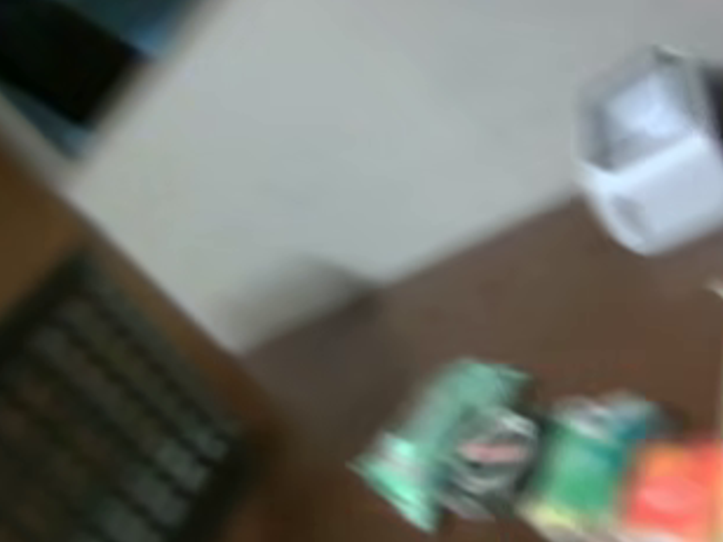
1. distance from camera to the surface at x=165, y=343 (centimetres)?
71.0 centimetres
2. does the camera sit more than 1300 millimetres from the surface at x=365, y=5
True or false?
false
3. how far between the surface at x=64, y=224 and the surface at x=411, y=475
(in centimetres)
80.5 centimetres
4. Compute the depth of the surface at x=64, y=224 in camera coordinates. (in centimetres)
110.6 centimetres
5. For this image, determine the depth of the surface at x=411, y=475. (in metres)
0.481 metres
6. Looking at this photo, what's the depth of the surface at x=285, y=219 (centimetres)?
92.1 centimetres
